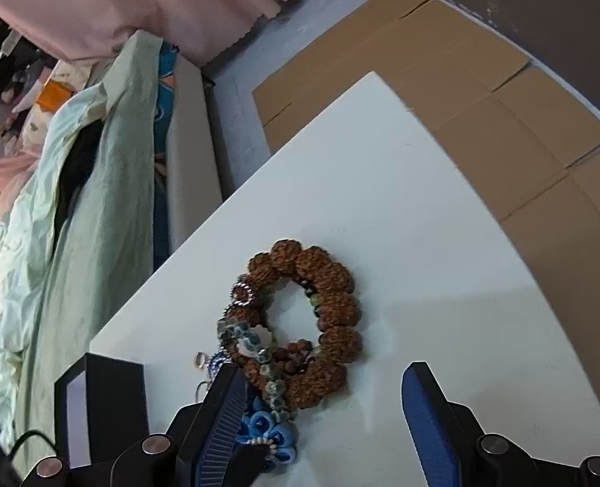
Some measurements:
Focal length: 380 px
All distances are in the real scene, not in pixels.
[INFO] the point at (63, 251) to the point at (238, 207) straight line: 56.8 cm
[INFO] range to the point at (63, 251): 65.6 cm
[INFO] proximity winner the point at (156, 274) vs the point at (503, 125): the point at (156, 274)
